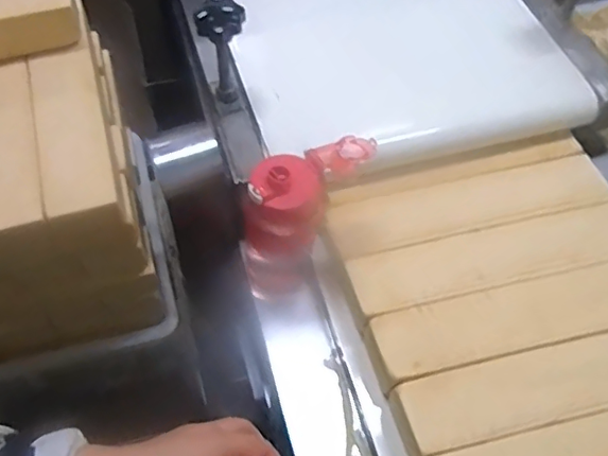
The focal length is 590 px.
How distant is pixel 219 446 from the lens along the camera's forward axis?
0.423 m

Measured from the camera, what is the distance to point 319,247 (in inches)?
28.68

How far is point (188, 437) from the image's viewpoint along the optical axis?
1.387 ft

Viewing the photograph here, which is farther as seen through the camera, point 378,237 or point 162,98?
point 162,98

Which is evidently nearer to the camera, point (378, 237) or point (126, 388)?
point (378, 237)

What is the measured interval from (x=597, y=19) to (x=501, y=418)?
78.4 cm

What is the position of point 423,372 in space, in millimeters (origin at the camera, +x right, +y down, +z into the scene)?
(127, 156, 658)

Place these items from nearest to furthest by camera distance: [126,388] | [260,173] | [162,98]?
[260,173], [126,388], [162,98]

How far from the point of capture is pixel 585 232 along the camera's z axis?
0.765 m

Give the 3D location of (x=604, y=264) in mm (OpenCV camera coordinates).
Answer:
(344, 43, 739)

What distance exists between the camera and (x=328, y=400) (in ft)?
2.230

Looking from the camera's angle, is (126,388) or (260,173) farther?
(126,388)

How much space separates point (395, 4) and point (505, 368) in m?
0.576

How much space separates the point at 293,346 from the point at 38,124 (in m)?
0.388

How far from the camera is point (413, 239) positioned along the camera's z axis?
74.5 cm

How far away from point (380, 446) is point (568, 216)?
368 mm

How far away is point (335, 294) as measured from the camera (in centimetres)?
71.6

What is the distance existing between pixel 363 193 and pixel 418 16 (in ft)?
1.131

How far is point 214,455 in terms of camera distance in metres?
0.419

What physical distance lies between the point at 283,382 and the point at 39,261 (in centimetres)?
31.5

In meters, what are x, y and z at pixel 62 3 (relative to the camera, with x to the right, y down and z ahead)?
(-0.281, -0.262, 0.667)

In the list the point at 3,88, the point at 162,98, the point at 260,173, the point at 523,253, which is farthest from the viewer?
the point at 162,98

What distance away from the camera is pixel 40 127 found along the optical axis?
24.79 inches
